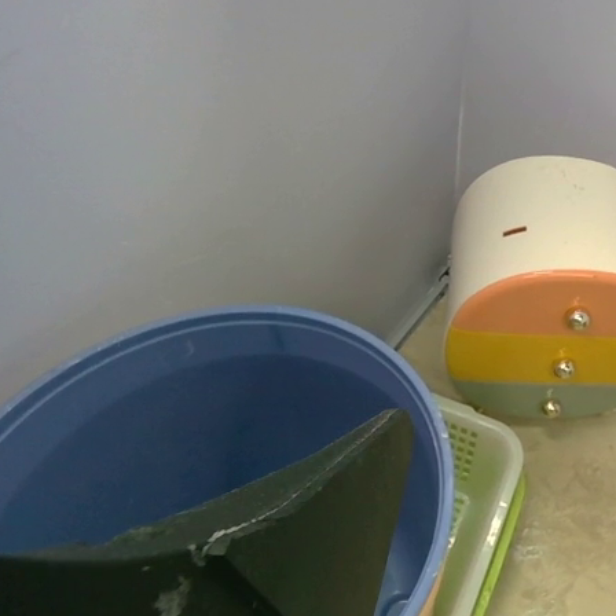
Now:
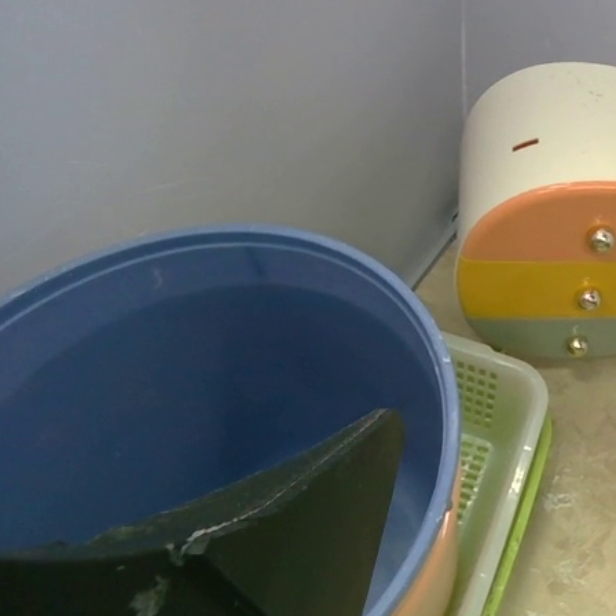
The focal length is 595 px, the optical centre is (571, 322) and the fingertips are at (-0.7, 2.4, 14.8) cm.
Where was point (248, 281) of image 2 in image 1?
[268, 351]
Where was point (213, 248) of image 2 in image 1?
[242, 324]
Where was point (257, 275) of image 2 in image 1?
[277, 347]
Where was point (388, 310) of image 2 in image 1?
[388, 380]
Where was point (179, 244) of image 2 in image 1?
[213, 320]
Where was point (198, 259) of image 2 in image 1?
[228, 333]
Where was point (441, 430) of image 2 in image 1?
[436, 477]
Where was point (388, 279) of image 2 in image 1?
[390, 356]
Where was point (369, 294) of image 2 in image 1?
[373, 368]
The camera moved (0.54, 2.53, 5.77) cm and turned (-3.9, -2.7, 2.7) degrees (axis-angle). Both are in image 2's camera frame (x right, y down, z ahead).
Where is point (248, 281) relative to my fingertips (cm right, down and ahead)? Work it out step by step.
Match in image 1: (268, 351)
Lens distortion: small
With the camera's turn undone = (268, 351) rotated by (3.9, 2.7, -2.7) degrees = (304, 324)
Disparity in x = 304 - 248 = 56 px
Pixels from centre = 304 - 571 = -267 px
Depth = (focal length · move right - pixels from centre · move ahead) / disparity = (595 · 0.54 - (-267) · 5.77) / 56 = (321.3 - (-1540.59)) / 56 = 1861.89 / 56 = 33.2 cm
Right of the camera ≈ -18.3 cm
Down from the camera ≈ -2.3 cm
From the fingertips = (right, down, depth) - fingertips = (-18.3, -2.3, 33.2) - (-0.7, 2.4, 14.8) = (-17.6, -4.7, 18.4) cm
Between the fingers? no
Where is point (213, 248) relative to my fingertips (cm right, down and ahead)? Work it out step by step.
Match in image 1: (242, 324)
Lens distortion: small
With the camera's turn undone = (242, 324) rotated by (3.9, 2.7, -2.7) degrees = (277, 298)
Disparity in x = 277 - 213 = 64 px
Pixels from centre = 277 - 571 = -294 px
Depth = (focal length · move right - pixels from centre · move ahead) / disparity = (595 · 0.54 - (-294) · 5.77) / 64 = (321.3 - (-1696.38)) / 64 = 2017.68 / 64 = 31.5 cm
Right of the camera ≈ -19.2 cm
Down from the camera ≈ -4.0 cm
From the fingertips = (right, down, depth) - fingertips = (-19.2, -4.0, 31.5) - (-0.7, 2.4, 14.8) = (-18.5, -6.4, 16.7) cm
Between the fingers? no
